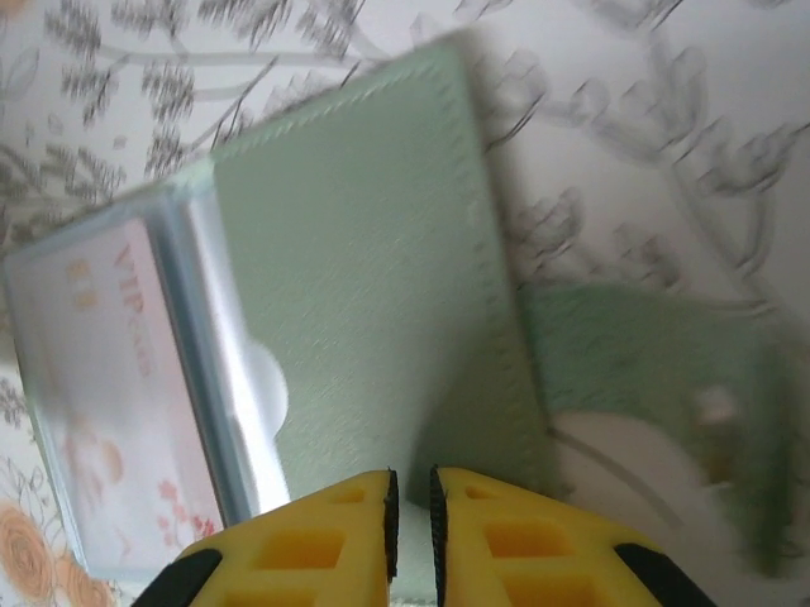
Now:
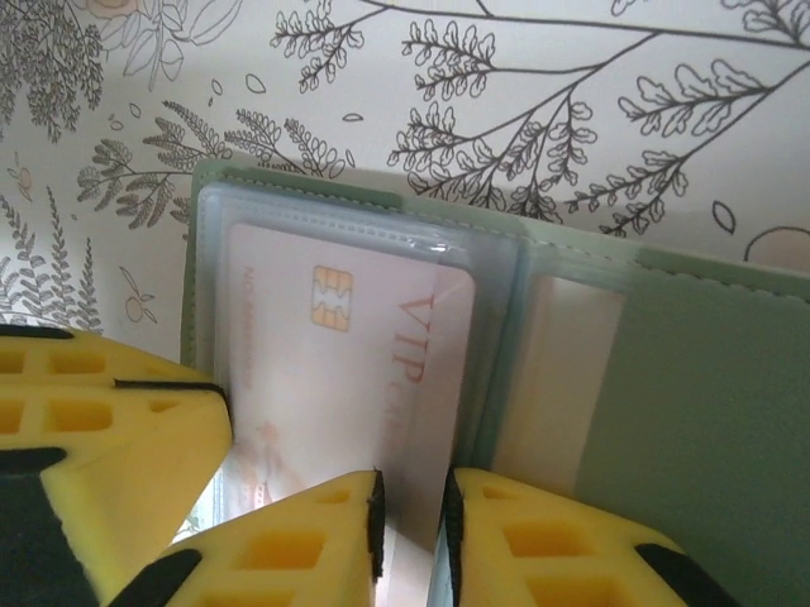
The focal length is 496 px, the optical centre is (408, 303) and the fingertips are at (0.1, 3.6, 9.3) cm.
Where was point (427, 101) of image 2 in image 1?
[161, 123]
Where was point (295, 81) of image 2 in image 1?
[80, 118]
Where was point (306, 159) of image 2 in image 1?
[95, 178]
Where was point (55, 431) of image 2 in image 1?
out of view
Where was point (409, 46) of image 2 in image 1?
[145, 83]
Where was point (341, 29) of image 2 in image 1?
[103, 75]
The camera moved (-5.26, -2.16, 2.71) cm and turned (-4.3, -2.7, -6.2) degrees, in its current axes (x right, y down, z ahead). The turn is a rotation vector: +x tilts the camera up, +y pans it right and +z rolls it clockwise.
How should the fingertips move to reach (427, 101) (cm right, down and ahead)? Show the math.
In image 1: (161, 123)
Lens distortion: small
Corrected for the turn = (161, 123) rotated by (4.3, 2.7, 6.2) degrees = (205, 59)
Parallax in x = 205 - 427 = -222 px
Pixels from centre = 205 - 408 = -203 px
Depth = (focal length × move right - pixels from centre × move ahead) / parallax = (496 × (-5.26) - (-203) × 2.71) / (-222) = (-2608.96 - (-550.13)) / (-222) = -2058.83 / (-222) = 9.3 cm
Right of the camera = (x - centre x) × depth / focal length = (427 - 408) × 9.3 / 496 = 0.4 cm
Down from the camera = (y - centre y) × depth / focal length = (101 - 303) × 9.3 / 496 = -3.8 cm
Offset = (right, down, depth) - fingertips = (0.4, -3.8, 9.3) - (0.1, 3.6, 9.3) = (0.3, -7.4, 0.0) cm
Would closing now pinch that exact spot? no
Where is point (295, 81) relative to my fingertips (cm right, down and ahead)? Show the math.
In image 1: (80, 118)
Lens distortion: small
Corrected for the turn = (80, 118) rotated by (4.3, 2.7, 6.2) degrees = (126, 47)
Parallax in x = 126 - 295 = -169 px
Pixels from centre = 126 - 408 = -282 px
Depth = (focal length × move right - pixels from centre × move ahead) / parallax = (496 × (-5.26) - (-282) × 2.71) / (-169) = (-2608.96 - (-764.22)) / (-169) = -1844.74 / (-169) = 10.9 cm
Right of the camera = (x - centre x) × depth / focal length = (295 - 408) × 10.9 / 496 = -2.5 cm
Down from the camera = (y - centre y) × depth / focal length = (81 - 303) × 10.9 / 496 = -4.9 cm
Offset = (right, down, depth) - fingertips = (-2.5, -4.9, 10.9) - (0.1, 3.6, 9.3) = (-2.6, -8.5, 1.6) cm
Would closing now pinch that exact spot? no
